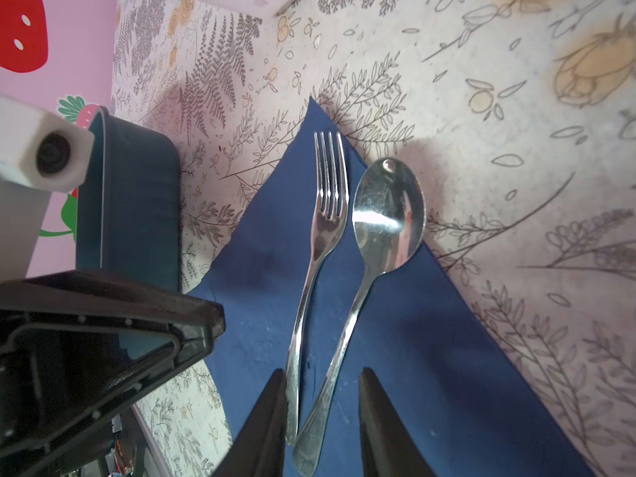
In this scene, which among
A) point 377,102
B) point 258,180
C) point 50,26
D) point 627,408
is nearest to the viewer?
point 627,408

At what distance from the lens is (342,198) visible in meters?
0.135

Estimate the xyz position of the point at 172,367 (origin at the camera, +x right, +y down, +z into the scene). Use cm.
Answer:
(-6.3, 5.2, 11.9)

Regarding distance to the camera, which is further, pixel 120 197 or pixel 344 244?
pixel 120 197

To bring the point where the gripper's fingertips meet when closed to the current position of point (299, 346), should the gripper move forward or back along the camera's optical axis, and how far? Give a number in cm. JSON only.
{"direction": "forward", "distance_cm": 5.7}

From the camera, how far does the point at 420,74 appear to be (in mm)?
112

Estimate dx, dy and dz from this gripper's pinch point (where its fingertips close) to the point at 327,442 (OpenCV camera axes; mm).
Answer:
(4, 50, 45)

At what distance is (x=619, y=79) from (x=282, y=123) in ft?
0.495

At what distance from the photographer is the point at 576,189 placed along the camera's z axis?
0.079m

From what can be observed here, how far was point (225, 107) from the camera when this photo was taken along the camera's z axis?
0.738ft

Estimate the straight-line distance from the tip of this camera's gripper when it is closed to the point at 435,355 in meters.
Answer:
0.046

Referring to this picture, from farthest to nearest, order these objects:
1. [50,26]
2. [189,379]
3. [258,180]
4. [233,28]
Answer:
[50,26] → [189,379] → [233,28] → [258,180]

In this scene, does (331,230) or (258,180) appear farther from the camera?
(258,180)

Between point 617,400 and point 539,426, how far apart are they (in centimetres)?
2.1

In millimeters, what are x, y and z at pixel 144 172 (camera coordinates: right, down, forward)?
(-161, -58, 251)

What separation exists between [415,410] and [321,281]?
2.66 inches

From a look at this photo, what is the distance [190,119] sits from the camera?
10.69 inches

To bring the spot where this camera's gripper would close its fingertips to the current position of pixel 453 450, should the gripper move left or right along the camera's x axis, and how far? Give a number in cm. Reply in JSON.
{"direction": "right", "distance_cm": 4.9}

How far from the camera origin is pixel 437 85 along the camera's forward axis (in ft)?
0.351

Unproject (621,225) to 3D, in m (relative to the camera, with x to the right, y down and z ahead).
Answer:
(0.085, -0.003, 0.073)

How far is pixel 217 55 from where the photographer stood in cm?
23.7

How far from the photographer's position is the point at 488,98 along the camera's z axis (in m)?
0.095

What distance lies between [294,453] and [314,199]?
13.7 cm

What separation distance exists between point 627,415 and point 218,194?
0.804ft

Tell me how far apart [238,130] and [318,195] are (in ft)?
0.356

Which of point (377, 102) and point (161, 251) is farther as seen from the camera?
point (161, 251)

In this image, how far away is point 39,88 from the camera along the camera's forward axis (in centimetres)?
51.3
